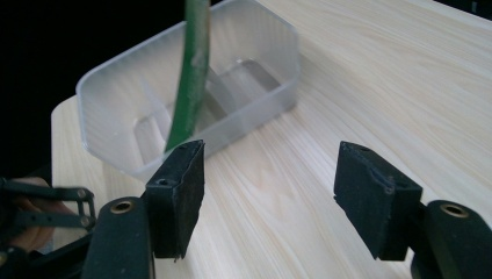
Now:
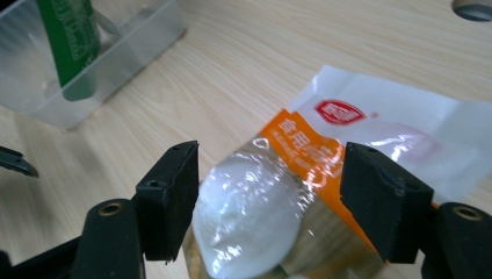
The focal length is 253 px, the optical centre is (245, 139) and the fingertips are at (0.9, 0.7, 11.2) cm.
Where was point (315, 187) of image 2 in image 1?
out of view
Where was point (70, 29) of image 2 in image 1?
[192, 105]
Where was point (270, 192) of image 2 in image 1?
out of view
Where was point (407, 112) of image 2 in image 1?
out of view
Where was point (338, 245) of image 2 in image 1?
out of view
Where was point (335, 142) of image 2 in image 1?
out of view
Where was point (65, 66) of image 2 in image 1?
[176, 135]
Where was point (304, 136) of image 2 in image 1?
out of view
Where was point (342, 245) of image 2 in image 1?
out of view
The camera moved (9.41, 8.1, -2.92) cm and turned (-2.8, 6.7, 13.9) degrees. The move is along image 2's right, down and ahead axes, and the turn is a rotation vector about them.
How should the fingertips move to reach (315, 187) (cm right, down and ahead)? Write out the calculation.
Match in image 1: out of view, so can't triangulate
Estimated depth ≈ 16.6 cm
Right of the camera = (x − centre x) × depth ÷ focal length = (315 − 245) × 16.6 ÷ 253 = 4.6 cm
Down from the camera = (y − centre y) × depth ÷ focal length = (187 − 139) × 16.6 ÷ 253 = 3.1 cm
From the fingertips = (right, down, depth) − fingertips = (4.6, 3.1, 16.6) − (0.9, 0.7, 11.2) = (3.7, 2.4, 5.4) cm
Is that point where the fingertips would close? no
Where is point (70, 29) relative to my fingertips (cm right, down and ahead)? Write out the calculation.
Match in image 1: (192, 105)
Lens distortion: small
Corrected for the turn = (192, 105) rotated by (2.8, -6.7, -13.9) degrees = (151, 109)
Shift in x = 151 − 70 = 81 px
Pixels from centre = 151 − 245 = -94 px
Depth = (focal length × move right − pixels from centre × move ahead) ÷ shift = (253 × 9.41 − (-94) × (-2.92)) ÷ 81 = (2380.73 − 274.48) ÷ 81 = 2106.25 ÷ 81 = 26.0 cm
Right of the camera ≈ -18.2 cm
Down from the camera ≈ -11.4 cm
From the fingertips = (right, down, depth) − fingertips = (-18.2, -11.4, 26.0) − (0.9, 0.7, 11.2) = (-19.1, -12.1, 14.8) cm
Is that point where the fingertips would close? no
